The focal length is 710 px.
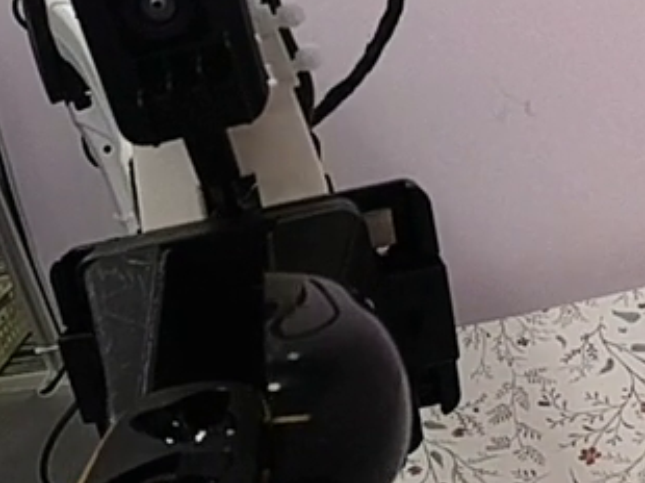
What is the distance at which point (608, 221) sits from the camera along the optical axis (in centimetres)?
76.3

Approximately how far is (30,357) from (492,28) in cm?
69.6

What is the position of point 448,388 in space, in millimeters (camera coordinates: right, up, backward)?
(34, -39, -187)

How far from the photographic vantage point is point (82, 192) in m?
0.751

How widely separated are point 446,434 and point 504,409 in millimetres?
58

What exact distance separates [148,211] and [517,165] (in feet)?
2.013

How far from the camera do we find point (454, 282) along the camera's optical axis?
795 mm

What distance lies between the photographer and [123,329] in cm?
13.7

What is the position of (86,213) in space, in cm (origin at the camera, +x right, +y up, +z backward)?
(-26.3, 3.1, -76.1)

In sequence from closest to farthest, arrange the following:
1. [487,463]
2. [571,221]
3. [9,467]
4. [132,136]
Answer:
[132,136]
[487,463]
[9,467]
[571,221]

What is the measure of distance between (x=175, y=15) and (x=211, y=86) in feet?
0.057

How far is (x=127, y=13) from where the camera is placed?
139 mm

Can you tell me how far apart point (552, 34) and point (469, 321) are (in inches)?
13.24

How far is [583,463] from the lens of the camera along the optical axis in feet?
1.694

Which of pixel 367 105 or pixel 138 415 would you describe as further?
pixel 367 105

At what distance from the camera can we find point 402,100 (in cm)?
71.6

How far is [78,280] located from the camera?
173 millimetres

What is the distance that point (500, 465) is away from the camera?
1.773 feet

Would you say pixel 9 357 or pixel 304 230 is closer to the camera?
pixel 304 230

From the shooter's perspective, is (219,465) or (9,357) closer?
(219,465)

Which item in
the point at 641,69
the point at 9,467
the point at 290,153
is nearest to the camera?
the point at 290,153

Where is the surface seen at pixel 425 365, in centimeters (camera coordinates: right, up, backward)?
(2.7, -3.2, -18.2)
